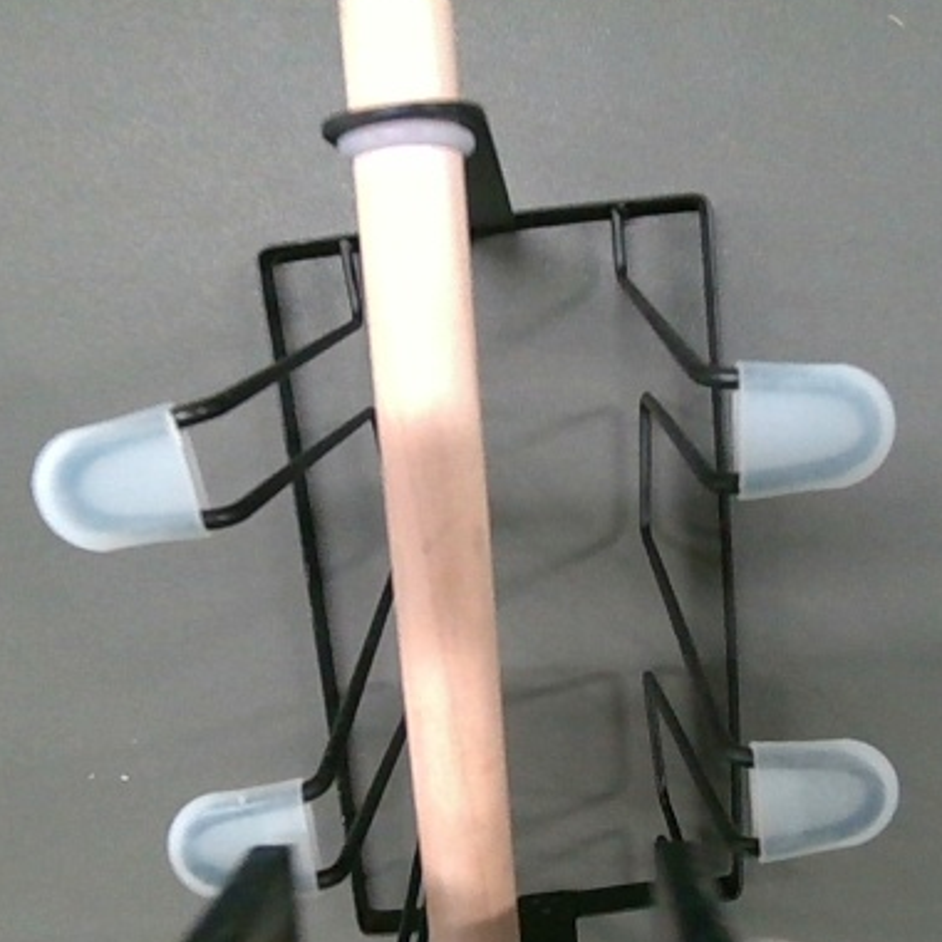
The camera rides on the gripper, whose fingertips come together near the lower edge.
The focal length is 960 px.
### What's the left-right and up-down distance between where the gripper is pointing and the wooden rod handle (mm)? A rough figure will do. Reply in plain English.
The end effector points straight at the wooden rod handle after shifting 6 mm left and 129 mm up.

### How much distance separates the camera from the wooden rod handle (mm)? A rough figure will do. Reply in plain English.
From where the picture was taken, the wooden rod handle is about 110 mm away.

